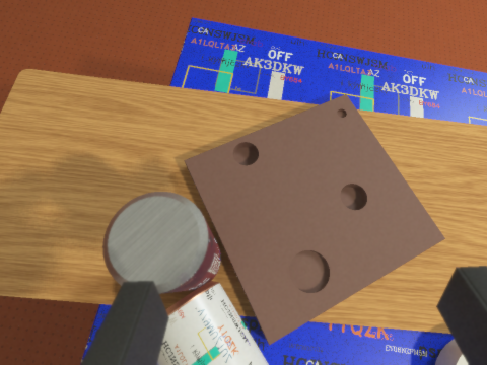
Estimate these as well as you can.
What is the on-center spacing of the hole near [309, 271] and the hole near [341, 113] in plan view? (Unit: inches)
7

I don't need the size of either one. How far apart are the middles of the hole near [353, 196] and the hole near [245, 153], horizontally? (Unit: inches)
5

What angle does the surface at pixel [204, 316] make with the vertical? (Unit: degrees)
64

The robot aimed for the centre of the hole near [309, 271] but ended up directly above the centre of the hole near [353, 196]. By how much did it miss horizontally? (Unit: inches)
3

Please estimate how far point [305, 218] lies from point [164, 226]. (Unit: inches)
6

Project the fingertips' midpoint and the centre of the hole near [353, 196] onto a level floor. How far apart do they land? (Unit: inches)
5

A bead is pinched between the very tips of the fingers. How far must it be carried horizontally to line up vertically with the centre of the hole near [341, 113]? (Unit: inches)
8

